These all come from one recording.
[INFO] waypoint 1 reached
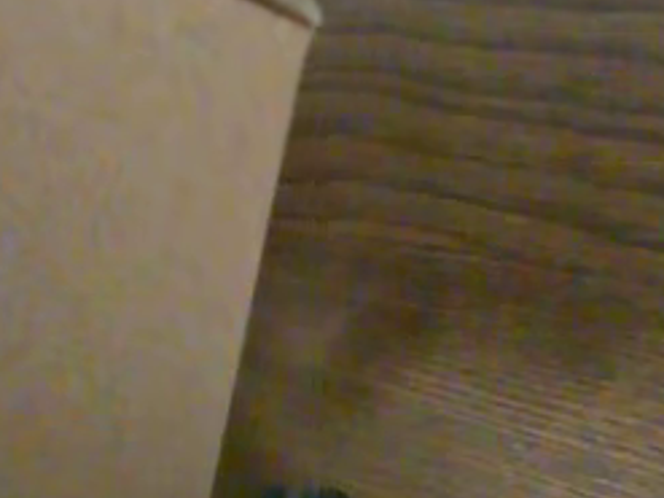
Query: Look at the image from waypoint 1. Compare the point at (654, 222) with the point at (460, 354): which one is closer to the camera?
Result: The point at (654, 222) is nearer.
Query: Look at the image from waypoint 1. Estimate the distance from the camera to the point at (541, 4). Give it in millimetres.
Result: I'd estimate 123 millimeters.
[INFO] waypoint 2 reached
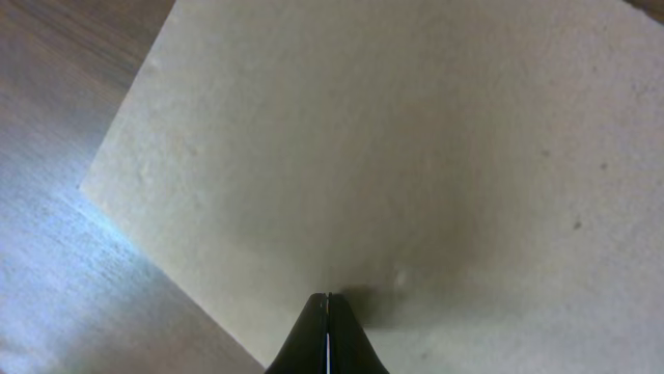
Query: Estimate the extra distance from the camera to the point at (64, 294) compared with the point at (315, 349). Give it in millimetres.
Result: About 199 millimeters.
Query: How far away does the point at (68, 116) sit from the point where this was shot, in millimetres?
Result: Roughly 248 millimeters from the viewpoint.
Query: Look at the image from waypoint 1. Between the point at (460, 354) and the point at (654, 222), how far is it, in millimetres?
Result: Around 40 millimeters.
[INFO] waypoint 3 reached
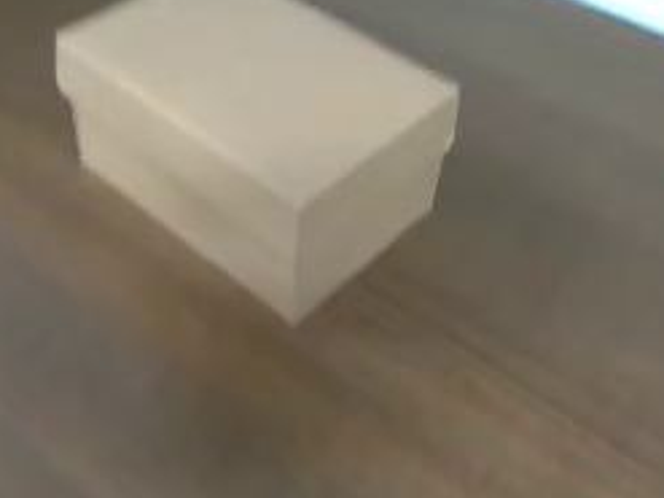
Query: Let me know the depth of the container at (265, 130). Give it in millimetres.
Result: Estimated at 460 millimeters.
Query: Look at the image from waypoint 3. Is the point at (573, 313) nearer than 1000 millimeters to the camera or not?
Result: Yes
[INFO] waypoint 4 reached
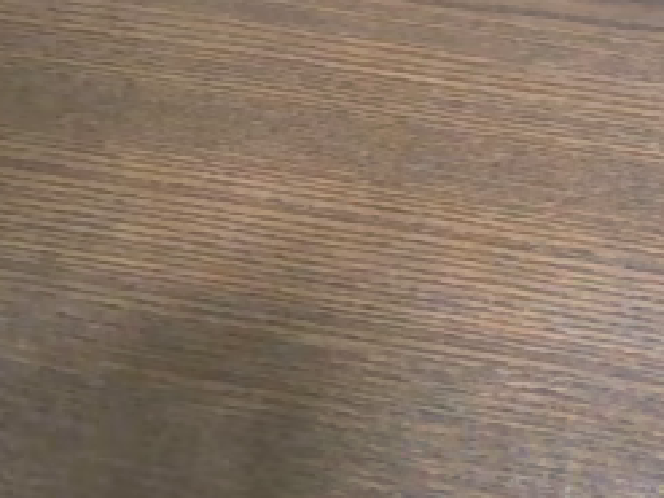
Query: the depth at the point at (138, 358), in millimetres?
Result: About 191 millimeters from the camera.
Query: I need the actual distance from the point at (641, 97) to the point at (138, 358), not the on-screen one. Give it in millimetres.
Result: ~145 millimeters
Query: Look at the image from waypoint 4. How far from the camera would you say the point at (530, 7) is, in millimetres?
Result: Around 243 millimeters.
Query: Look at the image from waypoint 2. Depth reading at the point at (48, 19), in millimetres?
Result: Roughly 245 millimeters from the viewpoint.
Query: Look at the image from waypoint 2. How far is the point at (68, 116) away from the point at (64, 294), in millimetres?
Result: Estimated: 140 millimeters.
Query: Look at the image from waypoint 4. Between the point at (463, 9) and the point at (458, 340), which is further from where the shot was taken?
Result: the point at (463, 9)
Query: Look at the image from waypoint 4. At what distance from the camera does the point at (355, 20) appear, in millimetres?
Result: The camera is 237 millimeters from the point at (355, 20).
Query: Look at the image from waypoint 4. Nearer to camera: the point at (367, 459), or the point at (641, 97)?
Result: I'd say the point at (367, 459).
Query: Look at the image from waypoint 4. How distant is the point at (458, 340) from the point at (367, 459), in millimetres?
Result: Close to 34 millimeters.
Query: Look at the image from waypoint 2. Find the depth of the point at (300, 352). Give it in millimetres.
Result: Depth: 62 millimeters.
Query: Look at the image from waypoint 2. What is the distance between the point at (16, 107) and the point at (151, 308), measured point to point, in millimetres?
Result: Best guess: 189 millimeters.
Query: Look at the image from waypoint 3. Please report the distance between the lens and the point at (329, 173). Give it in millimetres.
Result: It's about 443 millimeters away.
